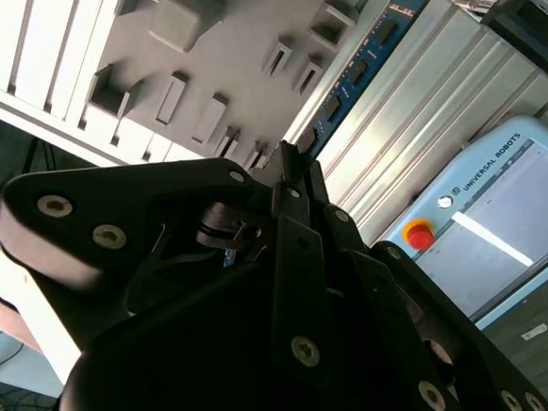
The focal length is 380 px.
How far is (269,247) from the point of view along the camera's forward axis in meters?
0.103

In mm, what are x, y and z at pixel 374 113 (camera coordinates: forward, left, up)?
(413, -112, 102)

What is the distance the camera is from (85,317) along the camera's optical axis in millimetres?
69

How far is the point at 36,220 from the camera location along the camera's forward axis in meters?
0.069

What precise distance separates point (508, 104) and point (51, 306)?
0.472 meters

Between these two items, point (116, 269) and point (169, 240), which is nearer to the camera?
point (116, 269)

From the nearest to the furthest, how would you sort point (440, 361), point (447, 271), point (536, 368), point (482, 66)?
point (440, 361), point (482, 66), point (447, 271), point (536, 368)

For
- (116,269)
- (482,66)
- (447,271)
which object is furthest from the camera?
(447,271)

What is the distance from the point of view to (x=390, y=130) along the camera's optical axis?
1.393 ft

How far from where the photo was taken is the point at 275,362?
6.4cm

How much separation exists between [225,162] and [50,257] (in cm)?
6.3

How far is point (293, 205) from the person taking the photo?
12.1cm

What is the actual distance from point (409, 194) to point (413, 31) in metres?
0.192

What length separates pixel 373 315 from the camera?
0.085m

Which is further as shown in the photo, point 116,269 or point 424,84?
point 424,84

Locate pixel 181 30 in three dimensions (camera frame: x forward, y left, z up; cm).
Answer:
(23.6, 5.9, 11.2)

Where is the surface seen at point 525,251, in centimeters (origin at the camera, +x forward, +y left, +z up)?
(47.9, -32.2, -5.8)

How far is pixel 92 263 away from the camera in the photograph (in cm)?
6.7

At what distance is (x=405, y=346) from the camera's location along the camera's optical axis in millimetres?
80

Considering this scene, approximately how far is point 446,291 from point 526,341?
6.155ft

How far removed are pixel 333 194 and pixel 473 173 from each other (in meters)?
0.158

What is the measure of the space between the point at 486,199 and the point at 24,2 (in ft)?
1.754

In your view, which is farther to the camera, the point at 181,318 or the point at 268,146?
the point at 268,146
